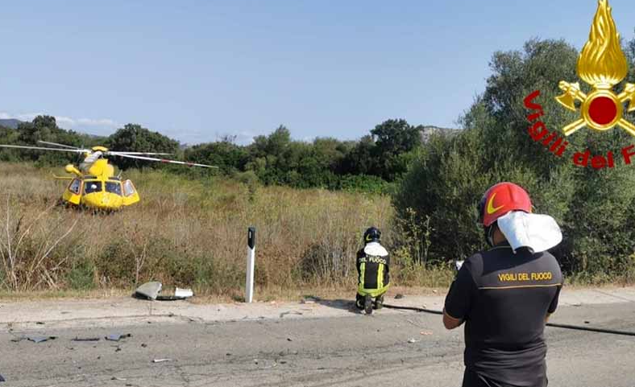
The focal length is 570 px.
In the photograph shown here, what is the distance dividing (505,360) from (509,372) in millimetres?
69

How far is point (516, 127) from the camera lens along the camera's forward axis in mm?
13641

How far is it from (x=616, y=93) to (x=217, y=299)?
36.0ft

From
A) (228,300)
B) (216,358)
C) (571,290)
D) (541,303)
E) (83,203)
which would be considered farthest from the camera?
(83,203)

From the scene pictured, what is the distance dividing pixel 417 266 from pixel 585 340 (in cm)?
461

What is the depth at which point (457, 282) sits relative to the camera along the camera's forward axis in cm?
295

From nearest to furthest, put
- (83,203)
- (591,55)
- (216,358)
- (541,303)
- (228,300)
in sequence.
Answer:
(541,303) < (216,358) < (228,300) < (591,55) < (83,203)

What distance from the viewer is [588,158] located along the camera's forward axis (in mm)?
12998

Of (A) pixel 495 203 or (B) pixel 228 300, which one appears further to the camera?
(B) pixel 228 300

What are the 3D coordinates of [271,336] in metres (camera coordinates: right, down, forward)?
(-0.58, 1.82, 7.29)

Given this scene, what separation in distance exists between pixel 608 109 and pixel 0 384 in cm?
1330

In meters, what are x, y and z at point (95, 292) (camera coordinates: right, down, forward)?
(-3.73, 1.67, 9.71)

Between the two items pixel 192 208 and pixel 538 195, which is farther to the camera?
pixel 192 208

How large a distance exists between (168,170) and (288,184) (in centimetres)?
1012

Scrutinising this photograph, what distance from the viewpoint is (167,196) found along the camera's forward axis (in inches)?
1113

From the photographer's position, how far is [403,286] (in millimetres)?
11261

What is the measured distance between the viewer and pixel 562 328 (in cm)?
808

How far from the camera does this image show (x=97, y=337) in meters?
7.03

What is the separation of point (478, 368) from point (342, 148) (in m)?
57.8

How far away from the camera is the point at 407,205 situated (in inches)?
550

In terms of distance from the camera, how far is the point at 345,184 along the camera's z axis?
156 ft

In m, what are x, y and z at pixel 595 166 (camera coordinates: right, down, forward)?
(6.35, -0.61, 12.92)
